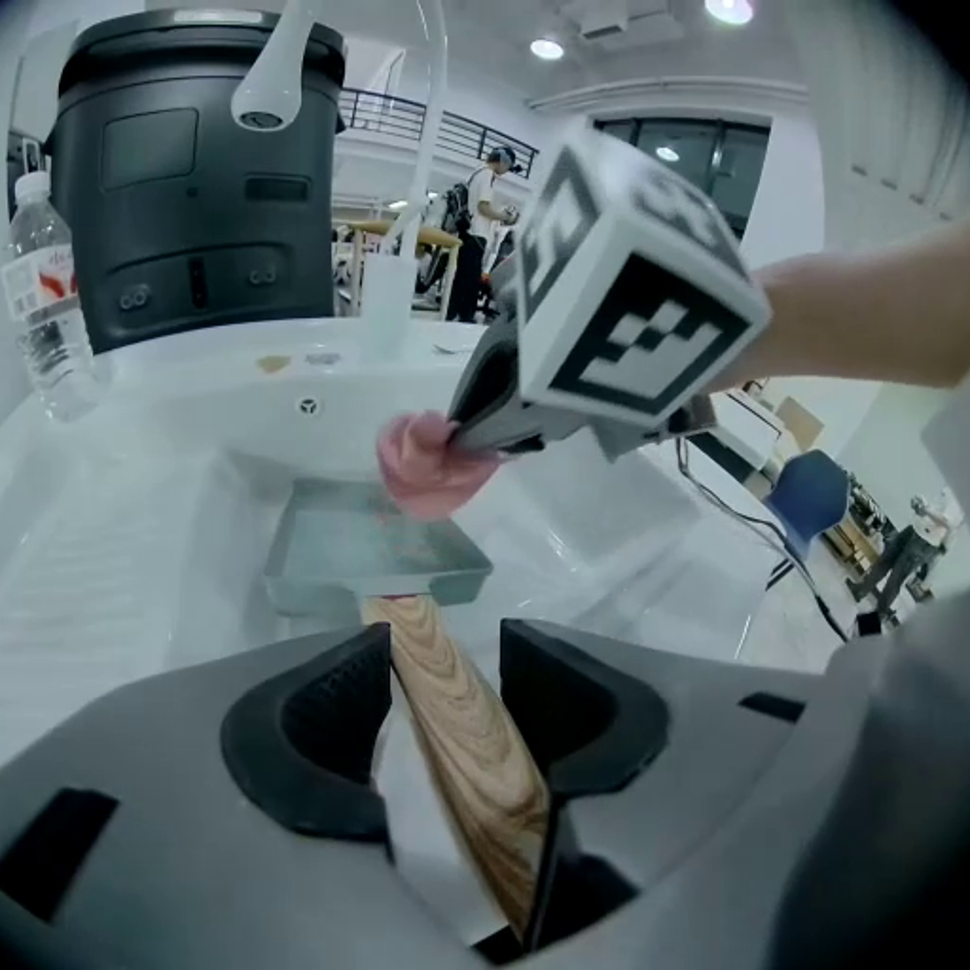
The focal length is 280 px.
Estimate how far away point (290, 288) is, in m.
0.465
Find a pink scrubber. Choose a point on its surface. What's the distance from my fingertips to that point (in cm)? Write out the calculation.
Where the fingertips would meet: at (467, 615), depth ~ 11.0 cm
Pink scrubber: at (429, 476), depth ~ 19.8 cm
Ahead = object depth - fingertip depth = 19.8 - 11.0 = 8.8 cm
Right of the fingertips ~ -2.1 cm
Down from the fingertips ~ -5.9 cm
Distance = sqrt(ahead**2 + right**2 + down**2) = sqrt(8.8**2 + (-2.1)**2 + (-5.9)**2) = 10.8 cm
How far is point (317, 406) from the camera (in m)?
0.284
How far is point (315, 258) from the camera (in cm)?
46.5
